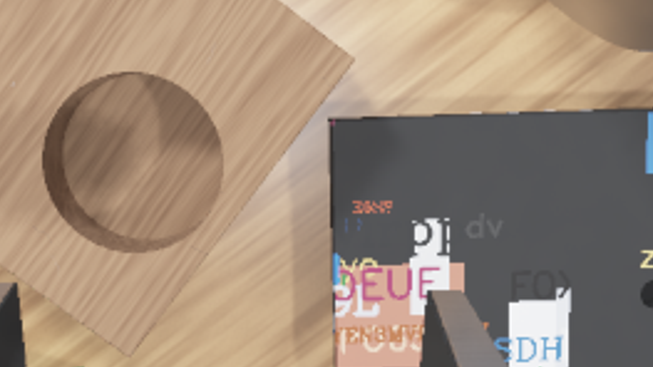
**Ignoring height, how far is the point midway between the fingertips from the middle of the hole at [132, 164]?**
Roughly 0.036 metres

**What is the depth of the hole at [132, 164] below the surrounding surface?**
Roughly 0.019 metres

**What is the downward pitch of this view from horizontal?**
Roughly 83°

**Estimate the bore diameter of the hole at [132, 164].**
Roughly 0.044 metres

